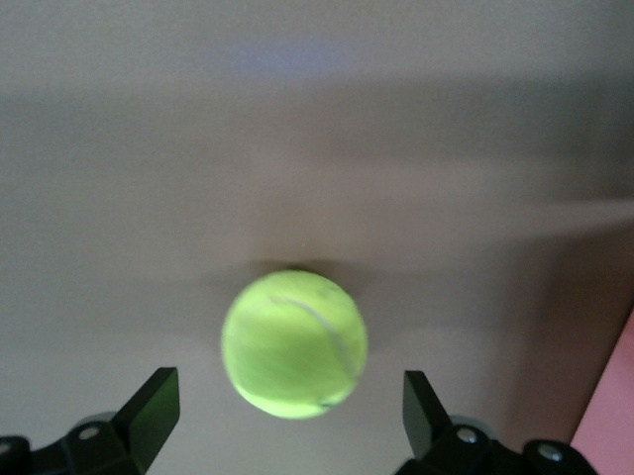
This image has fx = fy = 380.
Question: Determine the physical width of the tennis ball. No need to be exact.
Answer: 7 cm

